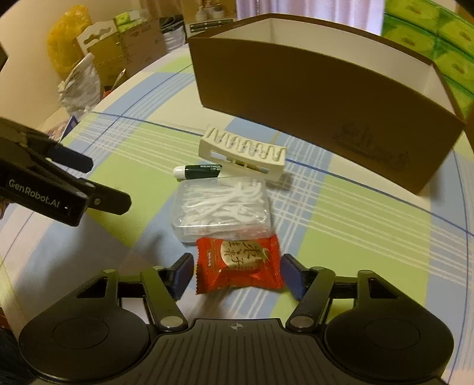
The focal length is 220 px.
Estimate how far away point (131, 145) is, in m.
0.296
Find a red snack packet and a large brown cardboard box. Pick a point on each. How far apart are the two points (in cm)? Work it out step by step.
Red snack packet: pixel (237, 264), depth ≈ 16.0 cm
Large brown cardboard box: pixel (346, 90), depth ≈ 17.6 cm
Gap in the image plane ≈ 18.8 cm
Depth gap = 17.6 - 16.0 = 1.6 cm
Distance = √(gap in the image plane² + depth gap²) = √(18.8² + 1.6²) = 18.9 cm
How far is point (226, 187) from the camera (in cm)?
20.7
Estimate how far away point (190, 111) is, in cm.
32.4
